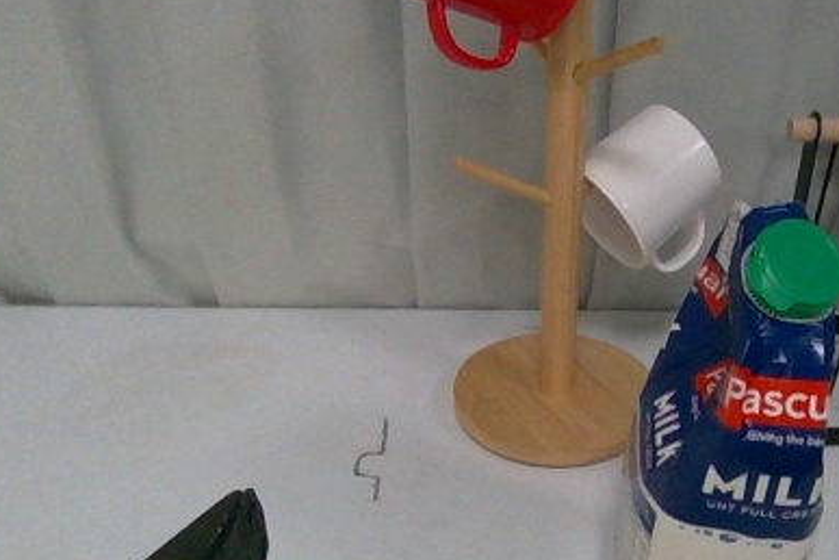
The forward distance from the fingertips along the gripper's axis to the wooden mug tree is 35.4 centimeters.
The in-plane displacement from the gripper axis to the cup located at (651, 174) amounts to 6.0 centimeters to the right and 9.7 centimeters down.
